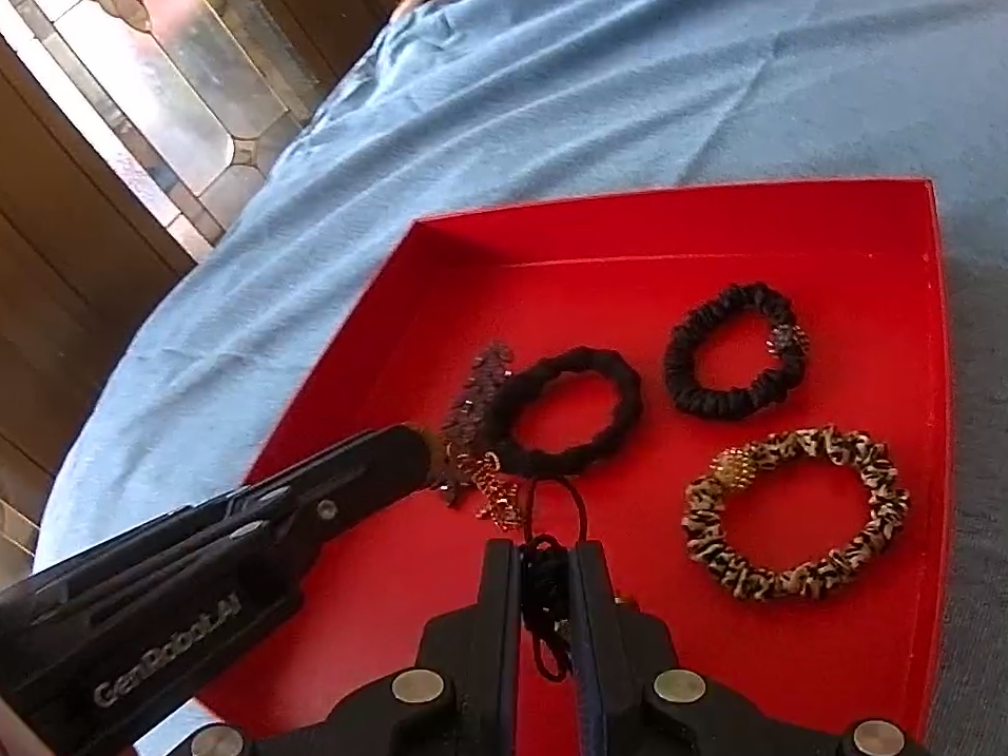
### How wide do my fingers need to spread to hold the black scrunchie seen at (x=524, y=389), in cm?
5.8

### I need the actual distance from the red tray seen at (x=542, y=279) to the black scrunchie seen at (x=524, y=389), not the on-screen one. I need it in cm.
7.0

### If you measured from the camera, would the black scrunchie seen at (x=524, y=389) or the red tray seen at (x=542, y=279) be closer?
black scrunchie

